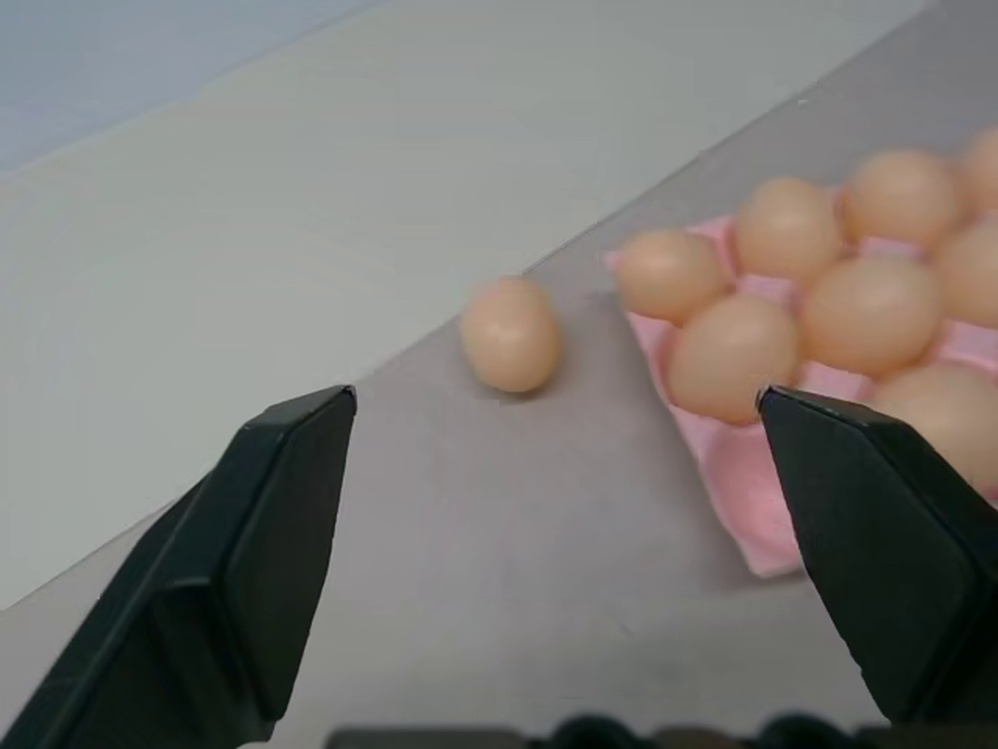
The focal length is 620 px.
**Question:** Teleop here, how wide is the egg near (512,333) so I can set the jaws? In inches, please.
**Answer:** 1.5 in.

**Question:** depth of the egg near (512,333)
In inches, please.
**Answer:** 8.9 in.

